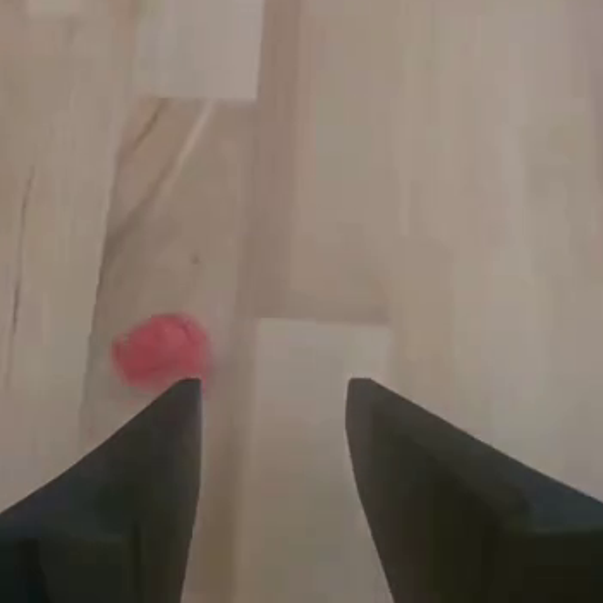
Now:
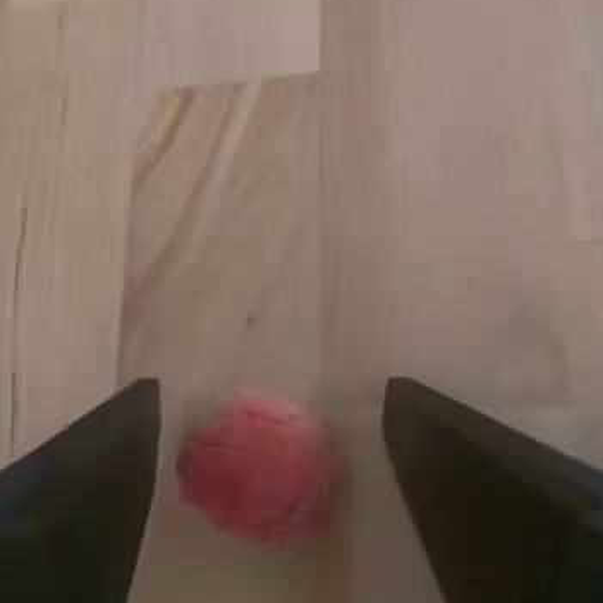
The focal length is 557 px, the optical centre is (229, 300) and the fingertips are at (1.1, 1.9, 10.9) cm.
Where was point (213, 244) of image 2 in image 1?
[196, 216]
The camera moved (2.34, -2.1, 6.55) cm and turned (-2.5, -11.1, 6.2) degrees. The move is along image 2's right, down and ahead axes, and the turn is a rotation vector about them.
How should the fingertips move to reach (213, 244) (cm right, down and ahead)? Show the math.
Same point in image 1: (196, 216)
Lens distortion: small
Corrected for the turn = (196, 216) rotated by (2.5, 11.1, -6.2) degrees = (294, 189)
Parallax in x = 294 - 213 = 81 px
Pixels from centre = 294 - 229 = 65 px
Depth = (focal length * move right - pixels from centre * move ahead) / parallax = (557 * 2.34 - 65 * 6.55) / 81 = (1303.38 - 425.75) / 81 = 877.63 / 81 = 10.8 cm
Right of the camera = (x - centre x) * depth / focal length = (213 - 229) * 10.8 / 557 = -0.3 cm
Down from the camera = (y - centre y) * depth / focal length = (244 - 300) * 10.8 / 557 = -1.1 cm
From the fingertips = (right, down, depth) - fingertips = (-0.3, -1.1, 10.8) - (1.1, 1.9, 10.9) = (-1.4, -3.0, -0.1) cm
Would the fingertips close on that exact spot? no
